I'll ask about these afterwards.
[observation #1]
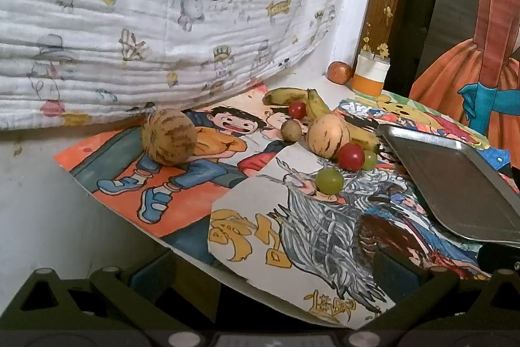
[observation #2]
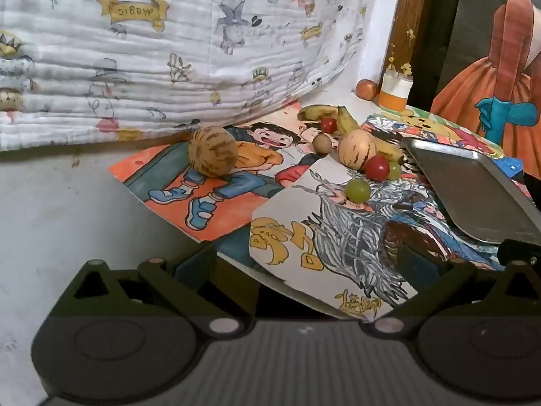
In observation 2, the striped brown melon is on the right.
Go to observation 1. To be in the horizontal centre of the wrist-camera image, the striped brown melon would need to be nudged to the right.
